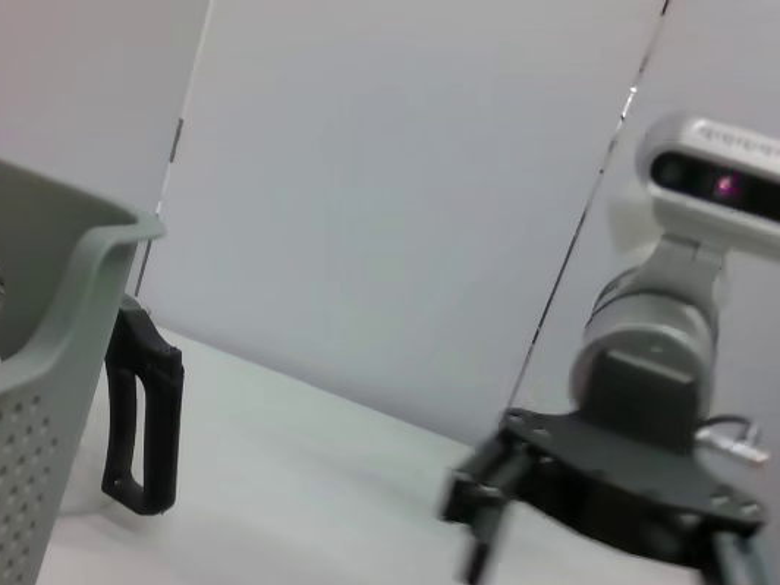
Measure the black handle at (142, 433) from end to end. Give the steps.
Real span: about 10.8 cm
Edge pixels: (141, 513), (146, 312)
Apparent span = sqrt((146 - 141)^2 + (513 - 312)^2) = 201 px
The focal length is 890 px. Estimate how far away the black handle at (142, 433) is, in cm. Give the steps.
Depth = focal length * real span / apparent span = 890 * 10.8 / 201 = 47.8 cm
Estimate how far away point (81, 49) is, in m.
0.686
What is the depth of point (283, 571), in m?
0.506
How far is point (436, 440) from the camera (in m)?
0.836
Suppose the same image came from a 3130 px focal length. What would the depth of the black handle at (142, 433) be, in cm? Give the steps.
Depth = focal length * real span / apparent span = 3130 * 10.8 / 201 = 168.2 cm
